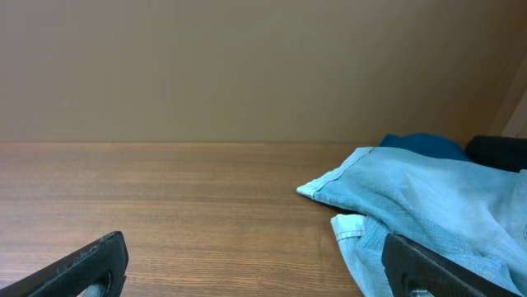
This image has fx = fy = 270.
**Question:** How far would the fingers have to move in a straight line to touch the denim at [449, 202]? Answer in mm. Leave out the unit.
**Answer:** 375

